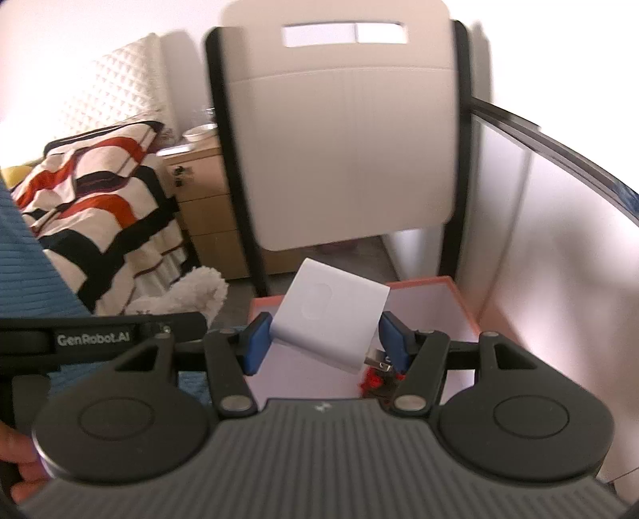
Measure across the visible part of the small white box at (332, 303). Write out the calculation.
Real size ≈ 4.5 cm
Edge pixels: (312, 356), (345, 271)
Size in pixels = sqrt((345 - 312)^2 + (356 - 271)^2) = 91 px
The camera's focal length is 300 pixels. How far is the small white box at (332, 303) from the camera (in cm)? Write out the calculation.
Depth = focal length * real size / size in pixels = 300 * 4.5 / 91 = 14.8 cm
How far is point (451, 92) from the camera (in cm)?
33.3
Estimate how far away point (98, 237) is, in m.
0.593
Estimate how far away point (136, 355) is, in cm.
7.2
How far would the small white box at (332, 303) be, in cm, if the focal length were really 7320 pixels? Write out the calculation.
Depth = focal length * real size / size in pixels = 7320 * 4.5 / 91 = 362.0 cm
